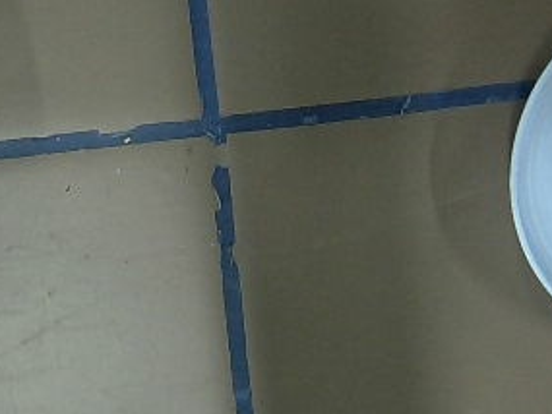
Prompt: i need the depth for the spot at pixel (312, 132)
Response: 50.2 cm.

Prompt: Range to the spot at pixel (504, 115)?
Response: 51.2 cm.

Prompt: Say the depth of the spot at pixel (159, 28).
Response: 48.4 cm.

